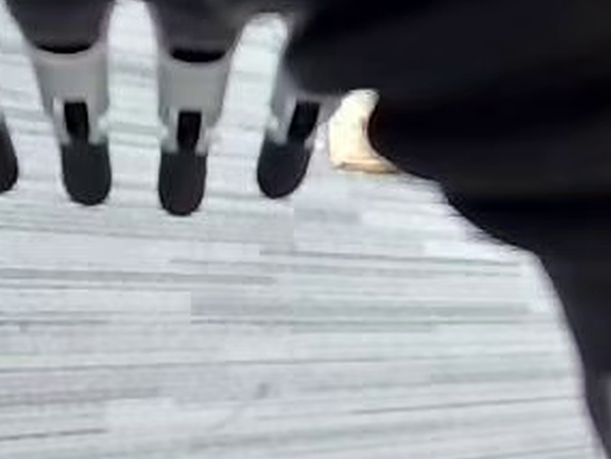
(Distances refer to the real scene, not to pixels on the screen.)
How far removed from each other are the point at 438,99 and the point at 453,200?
0.114 ft

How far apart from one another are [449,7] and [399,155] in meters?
0.022

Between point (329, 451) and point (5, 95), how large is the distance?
0.510 meters

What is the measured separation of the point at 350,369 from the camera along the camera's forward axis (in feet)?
2.522

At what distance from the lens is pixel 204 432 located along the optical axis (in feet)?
2.094

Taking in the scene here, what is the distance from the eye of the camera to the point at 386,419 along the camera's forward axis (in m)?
0.780

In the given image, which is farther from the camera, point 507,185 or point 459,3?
point 507,185

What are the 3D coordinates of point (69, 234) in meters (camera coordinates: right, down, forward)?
(-0.231, 0.003, 0.612)

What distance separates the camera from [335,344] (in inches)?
30.17

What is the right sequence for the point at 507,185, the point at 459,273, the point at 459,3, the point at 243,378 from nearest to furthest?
1. the point at 459,3
2. the point at 507,185
3. the point at 243,378
4. the point at 459,273

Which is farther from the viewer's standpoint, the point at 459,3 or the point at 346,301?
the point at 346,301

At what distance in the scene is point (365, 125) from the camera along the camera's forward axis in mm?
96

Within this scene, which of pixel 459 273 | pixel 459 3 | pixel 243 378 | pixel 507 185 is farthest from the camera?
pixel 459 273

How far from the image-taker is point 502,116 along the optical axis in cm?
11.2

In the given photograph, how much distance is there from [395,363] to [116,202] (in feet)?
1.286

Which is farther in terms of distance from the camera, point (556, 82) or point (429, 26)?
point (556, 82)

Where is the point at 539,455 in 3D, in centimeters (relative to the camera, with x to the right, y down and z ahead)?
(30.6, 30.4, 91.1)

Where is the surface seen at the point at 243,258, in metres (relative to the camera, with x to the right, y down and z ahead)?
(-0.070, 0.032, 0.723)

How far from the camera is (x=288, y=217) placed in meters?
0.775

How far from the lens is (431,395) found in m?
0.831

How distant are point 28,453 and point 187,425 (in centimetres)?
16.2

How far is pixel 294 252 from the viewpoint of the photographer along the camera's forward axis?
2.520 ft

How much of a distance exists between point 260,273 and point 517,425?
426mm
